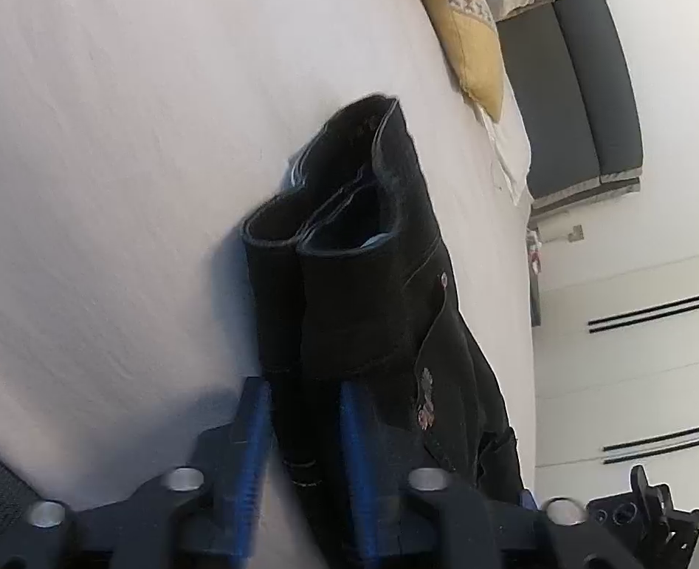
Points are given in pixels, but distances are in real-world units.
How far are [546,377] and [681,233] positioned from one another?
1250mm

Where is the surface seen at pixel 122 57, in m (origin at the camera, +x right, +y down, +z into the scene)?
(-0.083, -0.085, 0.139)

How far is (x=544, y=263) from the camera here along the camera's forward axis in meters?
2.560

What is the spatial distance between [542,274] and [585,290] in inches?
11.35

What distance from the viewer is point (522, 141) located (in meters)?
1.696

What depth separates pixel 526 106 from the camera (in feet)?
6.034

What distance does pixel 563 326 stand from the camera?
7.707 ft

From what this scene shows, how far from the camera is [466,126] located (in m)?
0.850

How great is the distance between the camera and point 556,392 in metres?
2.041

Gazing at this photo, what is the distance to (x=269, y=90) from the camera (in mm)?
224

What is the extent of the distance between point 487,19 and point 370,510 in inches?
44.08

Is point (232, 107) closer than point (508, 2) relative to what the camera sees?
Yes

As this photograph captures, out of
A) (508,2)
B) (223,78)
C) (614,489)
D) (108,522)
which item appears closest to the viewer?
(108,522)

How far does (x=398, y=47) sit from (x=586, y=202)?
2.122 metres

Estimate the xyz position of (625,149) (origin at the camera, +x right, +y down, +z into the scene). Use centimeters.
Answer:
(142.6, -67.1, 194.3)

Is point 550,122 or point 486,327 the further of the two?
point 550,122

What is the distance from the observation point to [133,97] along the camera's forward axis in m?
0.143

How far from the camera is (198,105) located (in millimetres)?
174

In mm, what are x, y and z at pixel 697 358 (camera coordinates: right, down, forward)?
(1724, 363, 1734)

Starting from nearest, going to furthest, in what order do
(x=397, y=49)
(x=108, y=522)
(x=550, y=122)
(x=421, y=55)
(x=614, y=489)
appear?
1. (x=108, y=522)
2. (x=397, y=49)
3. (x=421, y=55)
4. (x=614, y=489)
5. (x=550, y=122)

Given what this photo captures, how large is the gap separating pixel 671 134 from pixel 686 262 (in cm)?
78.9

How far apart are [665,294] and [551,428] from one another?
107.5 centimetres
